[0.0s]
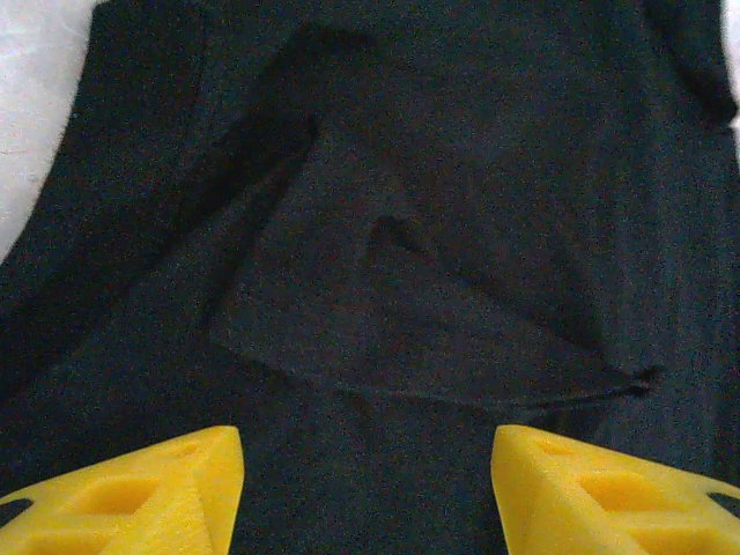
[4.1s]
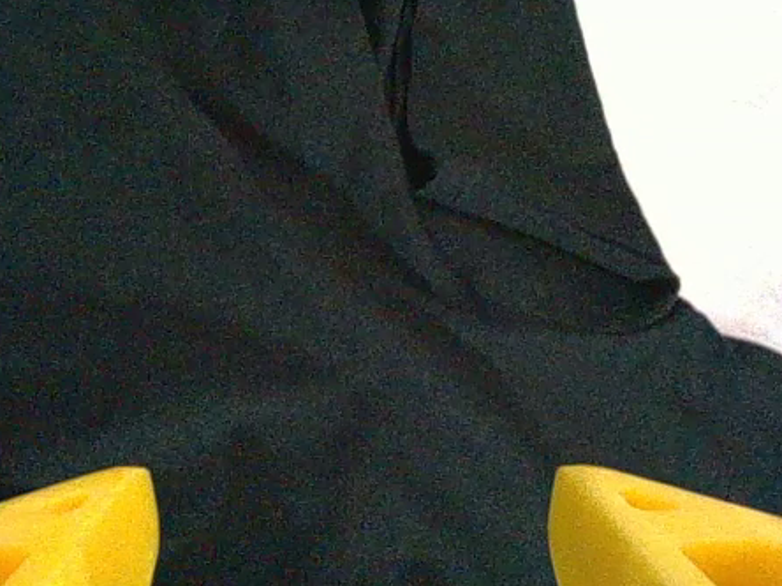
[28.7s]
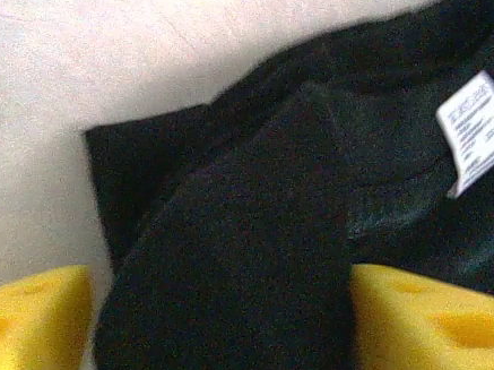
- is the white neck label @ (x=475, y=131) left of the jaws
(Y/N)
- N.
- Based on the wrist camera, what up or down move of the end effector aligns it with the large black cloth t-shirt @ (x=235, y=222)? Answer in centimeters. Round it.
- The end-effector-frame vertical offset from the gripper line to the large black cloth t-shirt @ (x=235, y=222) comes out to 2 centimeters up.
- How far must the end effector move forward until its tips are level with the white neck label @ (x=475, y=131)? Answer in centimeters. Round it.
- In the gripper's forward direction, the gap from the tips to the white neck label @ (x=475, y=131) measures 4 centimeters.
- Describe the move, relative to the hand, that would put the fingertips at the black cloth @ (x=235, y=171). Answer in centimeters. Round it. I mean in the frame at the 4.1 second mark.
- My fingers reach the black cloth @ (x=235, y=171) once I move 3 centimeters left, 1 centimeter up and 10 centimeters forward.
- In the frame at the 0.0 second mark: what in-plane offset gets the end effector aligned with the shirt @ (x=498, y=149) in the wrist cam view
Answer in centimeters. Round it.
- The gripper is lined up with the shirt @ (x=498, y=149) once it moves 5 centimeters right and 4 centimeters up.
